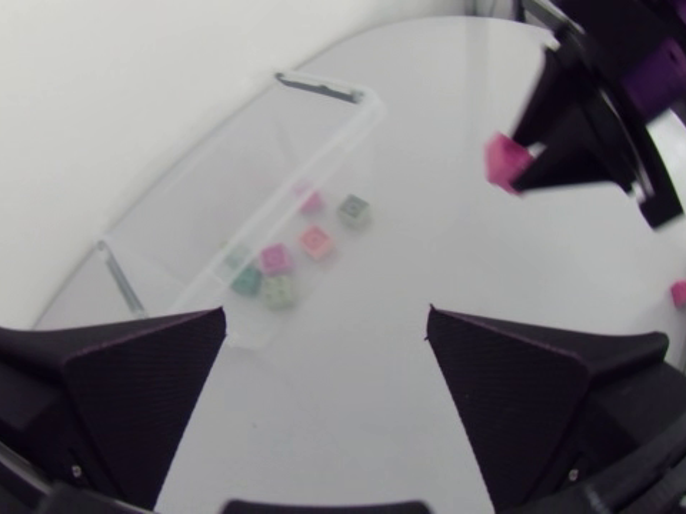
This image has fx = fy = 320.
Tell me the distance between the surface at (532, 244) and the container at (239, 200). Approximately 421mm.
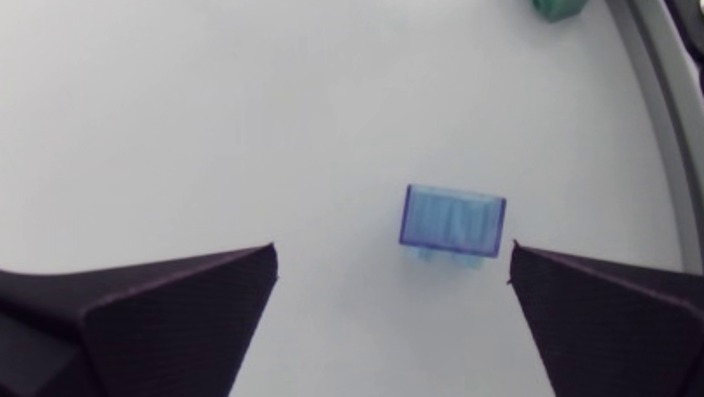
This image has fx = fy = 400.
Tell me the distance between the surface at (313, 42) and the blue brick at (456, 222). Approximately 101mm.
